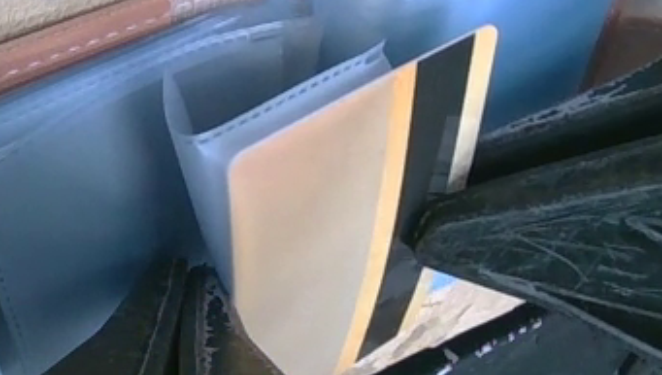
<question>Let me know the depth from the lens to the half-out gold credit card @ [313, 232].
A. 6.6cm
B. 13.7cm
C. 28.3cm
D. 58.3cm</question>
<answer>B. 13.7cm</answer>
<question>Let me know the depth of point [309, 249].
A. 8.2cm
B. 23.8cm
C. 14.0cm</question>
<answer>C. 14.0cm</answer>
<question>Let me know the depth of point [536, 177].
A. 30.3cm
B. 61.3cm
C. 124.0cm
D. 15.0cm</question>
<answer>D. 15.0cm</answer>
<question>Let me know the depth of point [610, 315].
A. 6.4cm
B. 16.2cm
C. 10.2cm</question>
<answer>B. 16.2cm</answer>
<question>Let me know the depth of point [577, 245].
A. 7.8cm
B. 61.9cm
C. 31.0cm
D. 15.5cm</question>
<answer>D. 15.5cm</answer>
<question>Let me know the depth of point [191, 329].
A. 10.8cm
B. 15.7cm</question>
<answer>A. 10.8cm</answer>
